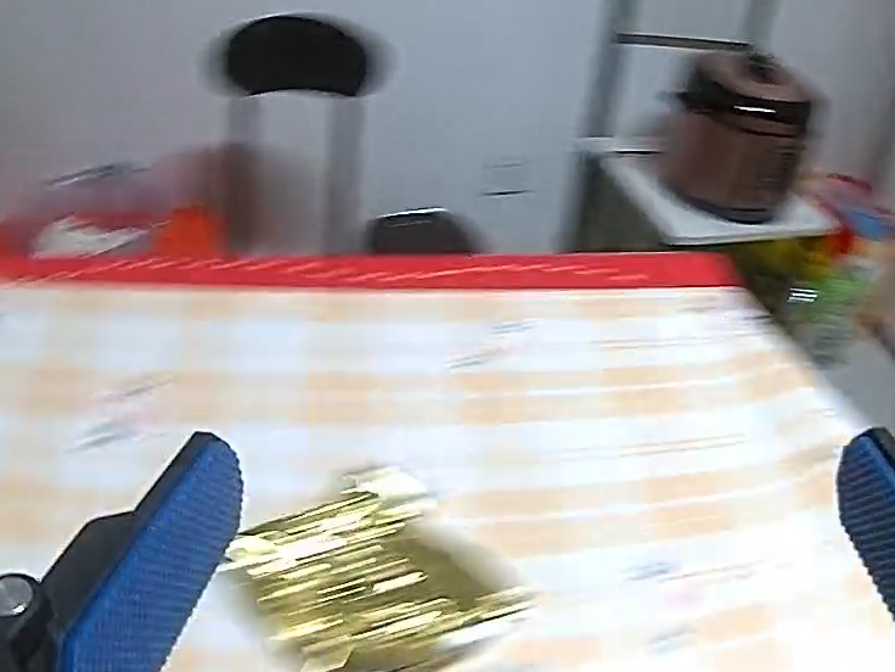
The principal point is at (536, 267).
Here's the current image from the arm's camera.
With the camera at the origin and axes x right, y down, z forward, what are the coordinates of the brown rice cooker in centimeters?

(33.9, -17.5, 125.0)

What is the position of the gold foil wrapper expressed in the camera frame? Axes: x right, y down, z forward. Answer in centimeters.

(-9.3, 18.4, 34.7)

